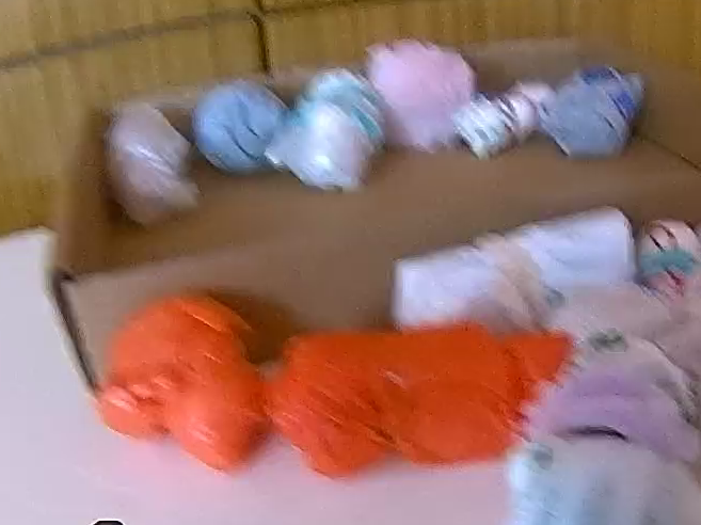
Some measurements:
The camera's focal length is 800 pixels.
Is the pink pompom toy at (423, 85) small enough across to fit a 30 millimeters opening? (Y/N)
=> N
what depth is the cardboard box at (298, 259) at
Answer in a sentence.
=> The cardboard box at (298, 259) has a depth from the camera of 255 millimeters.
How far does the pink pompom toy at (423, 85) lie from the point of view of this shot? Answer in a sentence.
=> From the look of it, the pink pompom toy at (423, 85) is 411 millimeters from the camera.
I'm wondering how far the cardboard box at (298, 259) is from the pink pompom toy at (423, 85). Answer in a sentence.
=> Going straight from the pink pompom toy at (423, 85) to the cardboard box at (298, 259) covers 196 millimeters.
